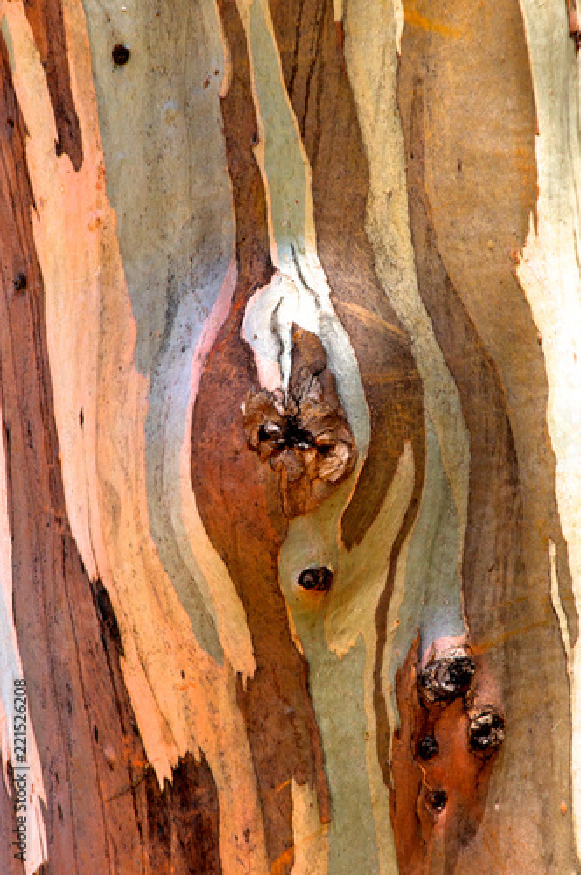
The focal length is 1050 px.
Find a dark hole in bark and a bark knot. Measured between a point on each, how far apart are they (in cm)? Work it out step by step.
Dark hole in bark: at (447, 678), depth ~ 57.9 cm
Bark knot: at (303, 429), depth ~ 54.8 cm
Gap in the image plane ~ 15.8 cm
Depth gap = 57.9 - 54.8 = 3.1 cm
Straight-line distance = sqrt(gap in the image plane**2 + depth gap**2) = sqrt(15.8**2 + 3.1**2) = 16.1 cm
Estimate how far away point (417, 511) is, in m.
0.586
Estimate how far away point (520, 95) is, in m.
0.599
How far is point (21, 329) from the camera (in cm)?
63.2
